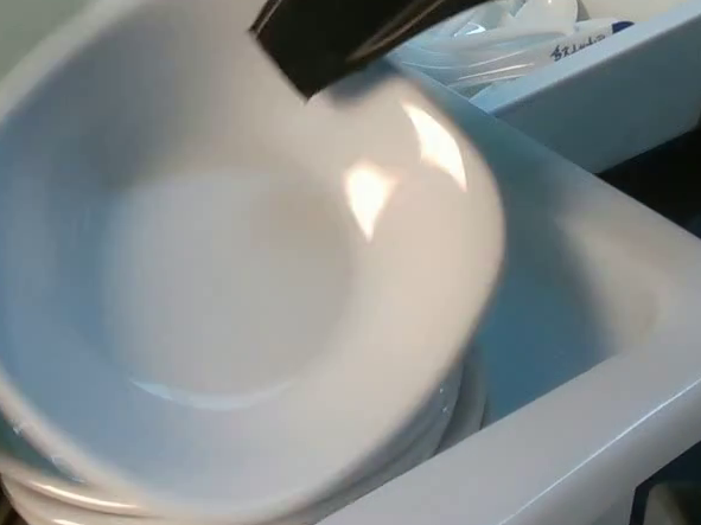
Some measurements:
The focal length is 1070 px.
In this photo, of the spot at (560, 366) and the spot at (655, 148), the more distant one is the spot at (655, 148).
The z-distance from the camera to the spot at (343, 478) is 24.4 cm.
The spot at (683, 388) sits 24.8 cm from the camera.
